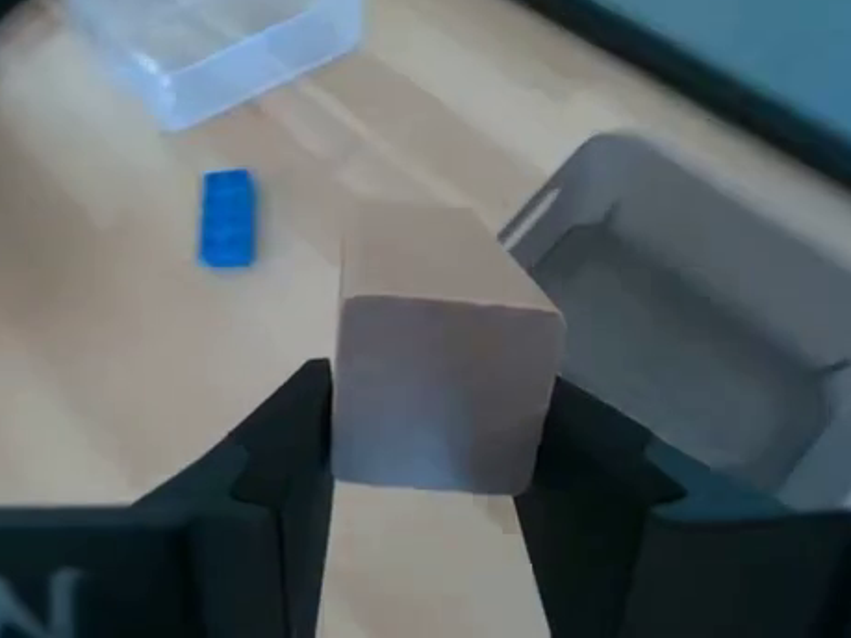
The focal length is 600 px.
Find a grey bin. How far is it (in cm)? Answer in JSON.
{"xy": [725, 371], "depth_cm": 33.4}
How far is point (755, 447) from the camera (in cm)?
31.8
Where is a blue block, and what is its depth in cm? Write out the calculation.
Position in the image: (227, 219)
Edges: (201, 218), (256, 218)
Apparent size = 256 − 201 = 55 px
Actual size ≈ 3.6 cm
Depth = focal length × actual size / apparent size = 600 × 3.6 / 55 = 39.3 cm
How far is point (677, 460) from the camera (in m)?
0.07
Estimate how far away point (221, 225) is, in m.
0.39
